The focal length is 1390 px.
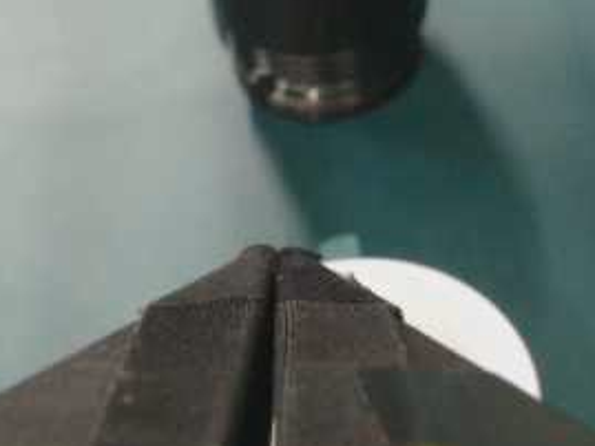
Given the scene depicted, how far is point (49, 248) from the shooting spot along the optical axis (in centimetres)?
43.9

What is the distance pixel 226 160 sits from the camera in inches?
17.80

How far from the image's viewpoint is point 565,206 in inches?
16.63

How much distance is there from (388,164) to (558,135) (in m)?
0.055

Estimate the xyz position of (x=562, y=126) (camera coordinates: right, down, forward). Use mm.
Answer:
(84, -31, 442)

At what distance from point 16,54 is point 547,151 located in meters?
0.190

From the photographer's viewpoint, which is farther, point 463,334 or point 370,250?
point 370,250

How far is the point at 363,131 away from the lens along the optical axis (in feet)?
1.483

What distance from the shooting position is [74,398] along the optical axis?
0.082 metres

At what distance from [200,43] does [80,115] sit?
0.049m

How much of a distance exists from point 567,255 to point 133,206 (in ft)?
0.449

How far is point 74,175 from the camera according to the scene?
45.6cm

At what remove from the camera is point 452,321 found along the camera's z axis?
1.050 ft

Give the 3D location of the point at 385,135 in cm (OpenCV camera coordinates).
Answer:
(2.9, -2.8, 44.9)

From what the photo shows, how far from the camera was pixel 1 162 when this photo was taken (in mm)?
464

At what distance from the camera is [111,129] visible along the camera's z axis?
0.467m

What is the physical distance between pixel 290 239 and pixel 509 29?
0.111 metres

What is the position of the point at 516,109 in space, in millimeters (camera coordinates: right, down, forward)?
(71, -37, 449)

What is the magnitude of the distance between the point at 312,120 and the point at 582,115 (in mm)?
87
